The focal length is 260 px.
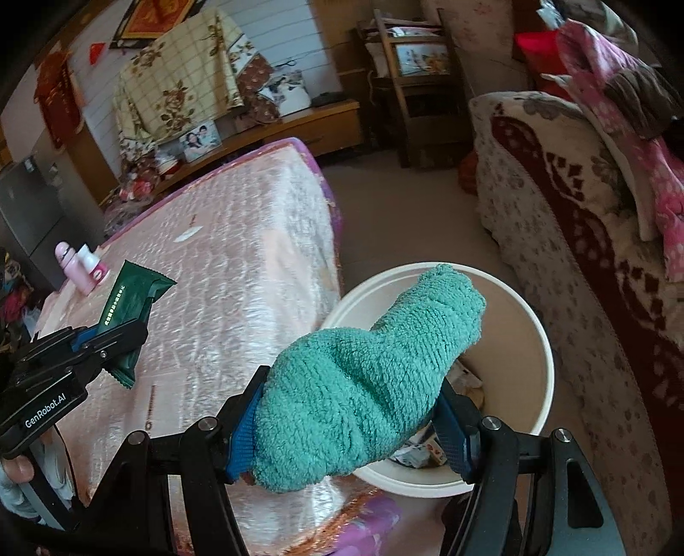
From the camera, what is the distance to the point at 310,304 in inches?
13.03

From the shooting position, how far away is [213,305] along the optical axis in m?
0.250

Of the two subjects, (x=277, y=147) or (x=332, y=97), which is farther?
(x=332, y=97)

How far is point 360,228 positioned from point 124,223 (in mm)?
1496

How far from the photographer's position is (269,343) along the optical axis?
0.215m

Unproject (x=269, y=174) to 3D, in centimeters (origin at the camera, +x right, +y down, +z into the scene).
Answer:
(-14.6, -25.3, 46.0)

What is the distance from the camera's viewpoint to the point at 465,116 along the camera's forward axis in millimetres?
967

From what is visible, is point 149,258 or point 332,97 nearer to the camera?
point 149,258

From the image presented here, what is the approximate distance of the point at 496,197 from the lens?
626 mm

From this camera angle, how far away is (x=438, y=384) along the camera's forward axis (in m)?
0.090

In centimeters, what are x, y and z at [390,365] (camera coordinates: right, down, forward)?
(1.6, 2.2, 9.0)

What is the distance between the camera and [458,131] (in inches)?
40.10

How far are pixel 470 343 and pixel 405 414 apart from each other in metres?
0.043

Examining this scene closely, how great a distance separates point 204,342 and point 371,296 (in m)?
0.199

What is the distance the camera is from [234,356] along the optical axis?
0.662 ft

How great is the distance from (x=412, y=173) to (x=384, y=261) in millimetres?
652

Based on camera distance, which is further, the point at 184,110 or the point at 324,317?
the point at 184,110
